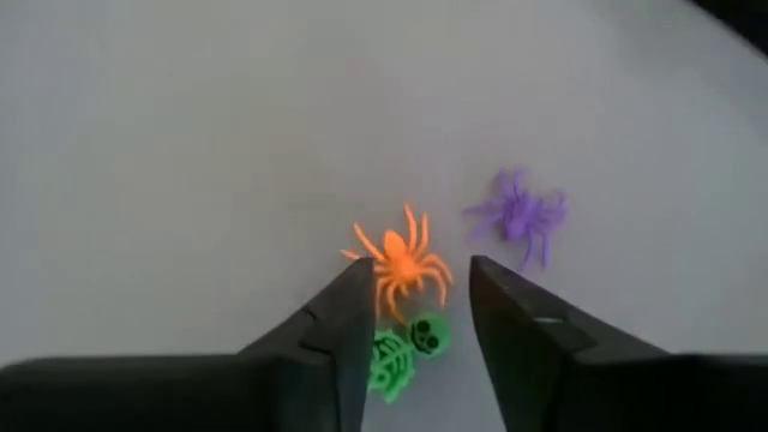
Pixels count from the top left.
Input: If tape were laid horizontally from the left edge of the picture, which would it reach using less tape, the orange spider @ x=401, y=268 or the purple spider @ x=519, y=210?
Output: the orange spider
Input: Sweeping the gripper from the image's right edge toward its left edge, which object does it meet first, the purple spider @ x=519, y=210 or the orange spider @ x=401, y=268?
Output: the purple spider
